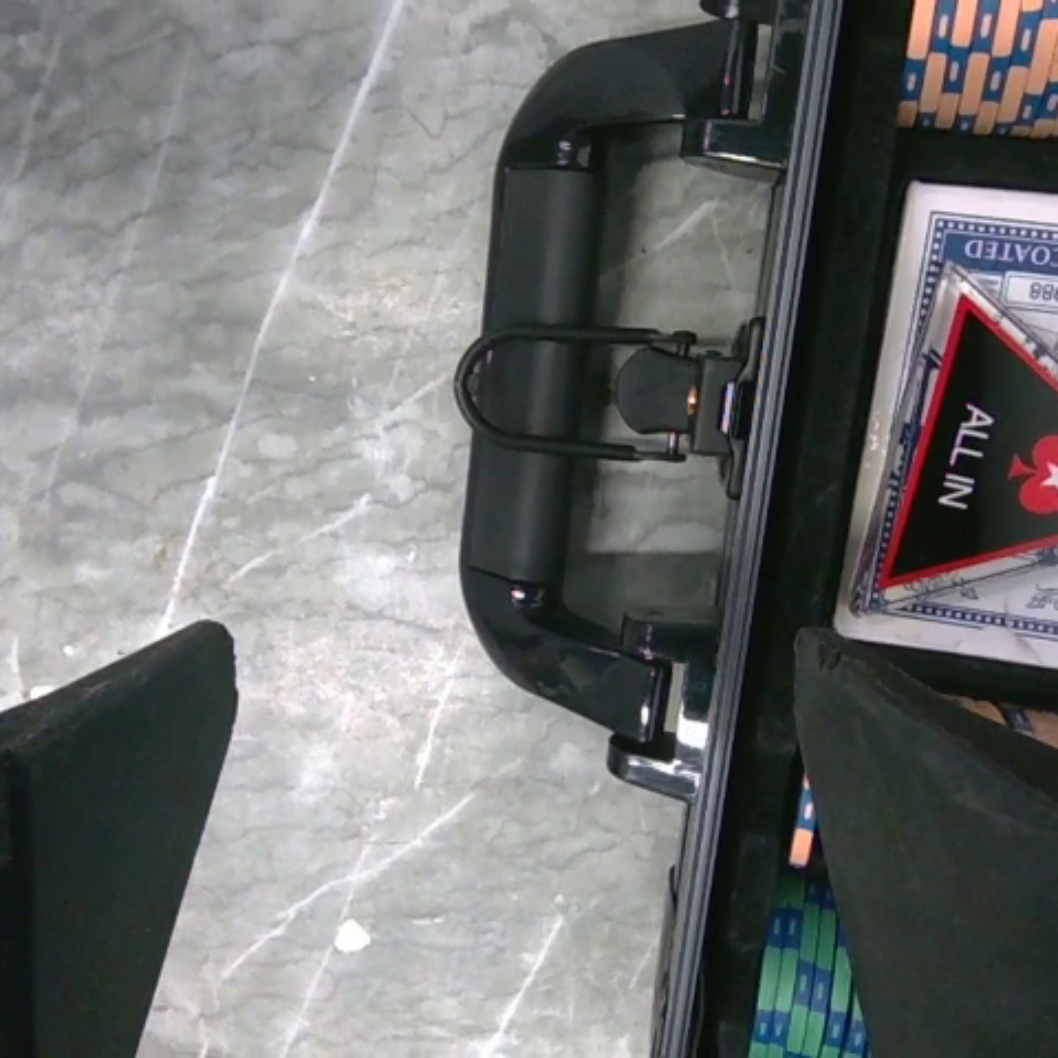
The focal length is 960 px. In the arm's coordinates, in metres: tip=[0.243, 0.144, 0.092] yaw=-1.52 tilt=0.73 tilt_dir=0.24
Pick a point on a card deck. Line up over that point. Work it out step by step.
Card deck: pixel (1050, 422)
Where the gripper would land: (573, 562)
Offset right in the image ~ 0.093 m
Offset up in the image ~ 0.033 m
Image right, in the arm's axes = (cos(yaw), sin(yaw)) = (cos(-1.52), sin(-1.52)) = (0.051, -0.999)
Image up, in the arm's axes = (-sin(yaw), cos(yaw)) = (0.999, 0.051)
Move = offset right * image right + offset up * image up = 0.093 * (0.051, -0.999) + 0.033 * (0.999, 0.051) = (0.038, -0.091) m
Goal = tip + move = (0.243, 0.144) + (0.038, -0.091) = (0.281, 0.053) m
Length of the move = sqrt(0.038**2 + (-0.091)**2) = 0.099 m
Lined up before the move (within 0.02 m)? 0.099 >= 0.02, so no
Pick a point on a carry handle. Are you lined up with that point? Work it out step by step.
Carry handle: pixel (536, 512)
Where the gripper would land: (573, 562)
Offset right in the image ~ -0.007 m
Offset up in the image ~ 0.012 m
Image right, in the arm's axes = (cos(yaw), sin(yaw)) = (cos(-1.52), sin(-1.52)) = (0.051, -0.999)
Image up, in the arm's axes = (-sin(yaw), cos(yaw)) = (0.999, 0.051)
Move = offset right * image right + offset up * image up = -0.007 * (0.051, -0.999) + 0.012 * (0.999, 0.051) = (0.012, 0.008) m
Goal = tip + move = (0.243, 0.144) + (0.012, 0.008) = (0.255, 0.152) m
Length of the move = sqrt(0.012**2 + 0.008**2) = 0.014 m
Lined up (within 0.02 m)? 0.014 < 0.02, so yes
